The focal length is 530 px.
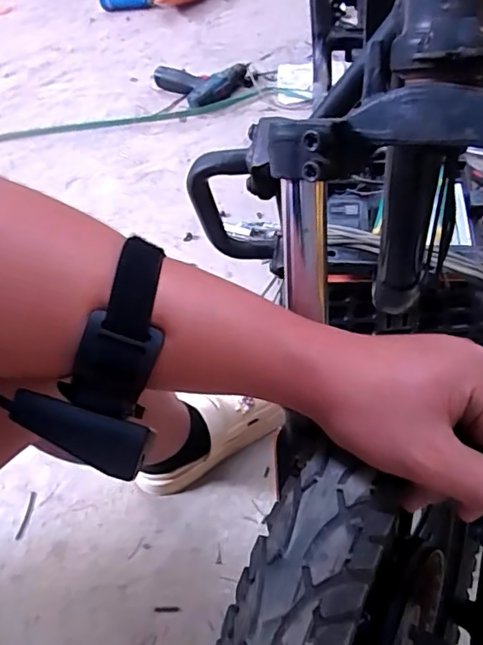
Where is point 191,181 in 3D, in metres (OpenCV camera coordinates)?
(-0.038, -0.113, 0.431)

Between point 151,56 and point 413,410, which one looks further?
point 151,56

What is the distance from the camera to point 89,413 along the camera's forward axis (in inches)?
11.18

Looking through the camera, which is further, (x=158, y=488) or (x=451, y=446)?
(x=158, y=488)

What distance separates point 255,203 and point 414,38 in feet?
3.212

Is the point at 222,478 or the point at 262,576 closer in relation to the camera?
the point at 262,576

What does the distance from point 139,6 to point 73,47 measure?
254 millimetres

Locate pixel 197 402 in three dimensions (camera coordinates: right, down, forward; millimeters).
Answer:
(-59, 113, 766)

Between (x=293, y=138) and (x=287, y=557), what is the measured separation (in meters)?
0.215

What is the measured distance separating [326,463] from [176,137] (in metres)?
1.226

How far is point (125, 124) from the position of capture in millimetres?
1388

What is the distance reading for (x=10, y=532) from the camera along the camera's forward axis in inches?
32.31

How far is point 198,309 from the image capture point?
0.273m

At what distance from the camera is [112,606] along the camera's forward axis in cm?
73.5

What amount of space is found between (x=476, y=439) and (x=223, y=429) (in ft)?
1.804

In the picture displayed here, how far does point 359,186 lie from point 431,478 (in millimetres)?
539

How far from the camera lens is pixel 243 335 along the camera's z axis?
0.890 feet

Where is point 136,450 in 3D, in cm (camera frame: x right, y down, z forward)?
(-5.3, 6.7, 28.7)

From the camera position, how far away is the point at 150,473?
0.787m

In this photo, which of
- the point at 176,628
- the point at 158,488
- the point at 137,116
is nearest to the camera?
the point at 176,628

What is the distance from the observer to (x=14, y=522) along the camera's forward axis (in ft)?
2.724

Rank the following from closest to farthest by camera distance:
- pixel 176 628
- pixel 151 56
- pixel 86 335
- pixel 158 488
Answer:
pixel 86 335, pixel 176 628, pixel 158 488, pixel 151 56

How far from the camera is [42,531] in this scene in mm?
812
